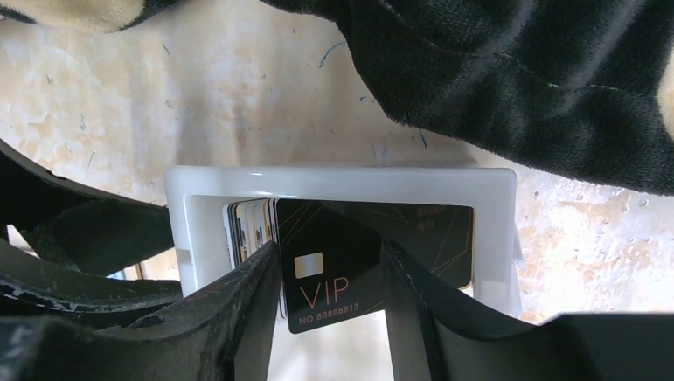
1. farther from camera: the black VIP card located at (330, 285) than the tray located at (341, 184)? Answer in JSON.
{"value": true}
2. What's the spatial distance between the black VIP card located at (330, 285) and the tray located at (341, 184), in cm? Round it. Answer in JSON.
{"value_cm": 4}
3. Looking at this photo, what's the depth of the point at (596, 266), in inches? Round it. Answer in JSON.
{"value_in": 7}
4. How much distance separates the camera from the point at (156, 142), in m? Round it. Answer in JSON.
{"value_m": 0.24}
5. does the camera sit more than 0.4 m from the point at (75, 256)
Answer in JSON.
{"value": false}
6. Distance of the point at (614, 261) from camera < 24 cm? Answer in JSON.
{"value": true}
